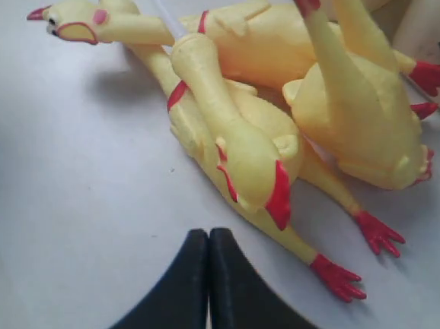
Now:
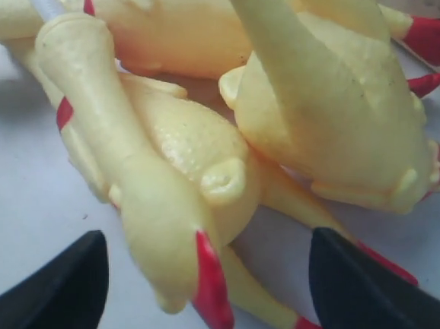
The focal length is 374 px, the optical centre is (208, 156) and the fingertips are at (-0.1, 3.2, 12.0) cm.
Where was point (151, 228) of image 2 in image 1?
[249, 157]
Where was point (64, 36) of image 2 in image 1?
[193, 47]
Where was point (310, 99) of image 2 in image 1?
[348, 98]
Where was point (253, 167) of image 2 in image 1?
[301, 143]
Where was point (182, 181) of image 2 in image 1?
[266, 136]
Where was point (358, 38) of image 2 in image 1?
[378, 68]
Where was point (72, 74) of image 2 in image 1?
[197, 69]
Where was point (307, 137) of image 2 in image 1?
[342, 122]
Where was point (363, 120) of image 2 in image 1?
[377, 116]
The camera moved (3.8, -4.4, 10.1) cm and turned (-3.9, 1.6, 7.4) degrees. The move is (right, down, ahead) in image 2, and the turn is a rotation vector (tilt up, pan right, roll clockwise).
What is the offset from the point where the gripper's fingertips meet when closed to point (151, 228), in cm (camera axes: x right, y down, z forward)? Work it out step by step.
In image 1: (249, 157)
Lens distortion: small
Without the rotation = (249, 157) rotated by (3.9, -1.6, -7.4) degrees = (237, 127)
Shift in y = 127 − 228 = -101 px
Pixels from centre = 127 − 156 = -29 px
Depth = (focal length × move down − pixels from centre × move ahead) ÷ shift = (374 × (-4.4) − (-29) × 10.1) ÷ (-101) = (-1645.6 − (-292.9)) ÷ (-101) = -1352.7 ÷ (-101) = 13.4 cm
Right of the camera = (x − centre x) × depth ÷ focal length = (151 − 208) × 13.4 ÷ 374 = -2.0 cm
Down from the camera = (y − centre y) × depth ÷ focal length = (228 − 156) × 13.4 ÷ 374 = 2.6 cm
From the fingertips = (right, down, depth) − fingertips = (-2.0, 2.6, 13.4) − (-0.1, 3.2, 12.0) = (-1.9, -0.6, 1.4) cm
Between the fingers? no
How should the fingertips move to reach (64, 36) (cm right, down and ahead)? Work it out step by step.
In image 1: (193, 47)
Lens distortion: small
Without the rotation = (193, 47) rotated by (3.9, -1.6, -7.4) degrees = (166, 22)
Shift in x = 166 − 64 = 102 px
Pixels from centre = 166 − 208 = -42 px
Depth = (focal length × move right − pixels from centre × move ahead) ÷ shift = (374 × 3.8 − (-42) × 10.1) ÷ 102 = (1421.2 − (-424.2)) ÷ 102 = 1845.4 ÷ 102 = 18.1 cm
Right of the camera = (x − centre x) × depth ÷ focal length = (64 − 208) × 18.1 ÷ 374 = -7.0 cm
Down from the camera = (y − centre y) × depth ÷ focal length = (36 − 156) × 18.1 ÷ 374 = -5.8 cm
From the fingertips = (right, down, depth) − fingertips = (-7.0, -5.8, 18.1) − (-0.1, 3.2, 12.0) = (-6.9, -9.0, 6.1) cm
Between the fingers? no
